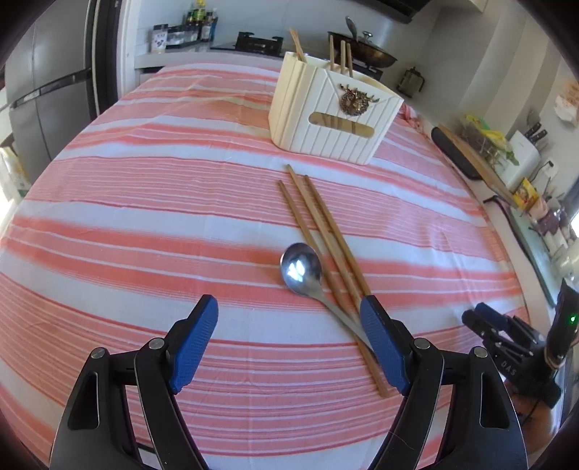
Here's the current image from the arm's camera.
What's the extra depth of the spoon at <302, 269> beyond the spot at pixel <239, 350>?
About 0.026 metres.
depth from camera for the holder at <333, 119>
About 0.248 metres.
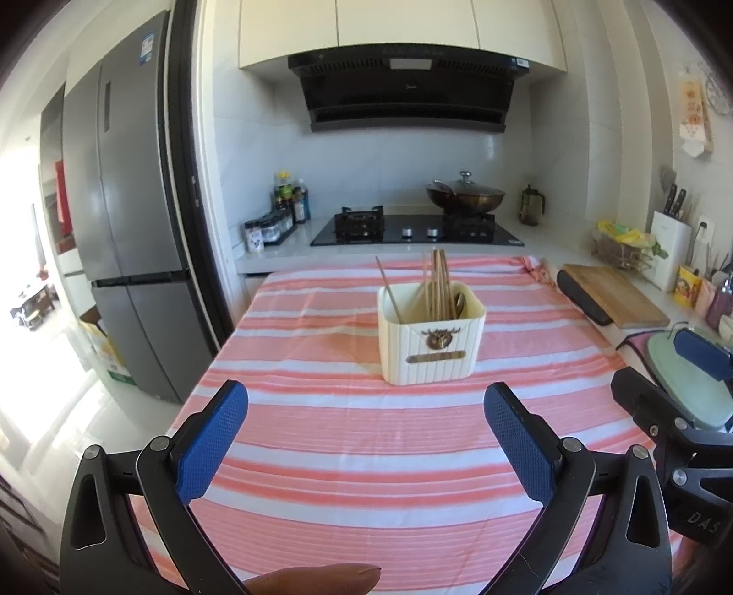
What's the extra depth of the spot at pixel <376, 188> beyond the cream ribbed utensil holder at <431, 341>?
About 0.874 metres.
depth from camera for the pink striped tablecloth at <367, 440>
About 0.359 metres.
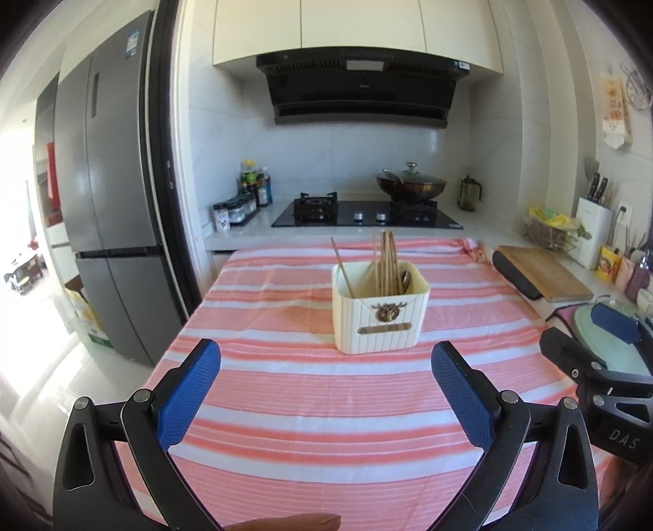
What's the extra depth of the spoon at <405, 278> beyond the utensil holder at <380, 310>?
About 0.092 metres.
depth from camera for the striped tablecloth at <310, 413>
About 0.328 metres.
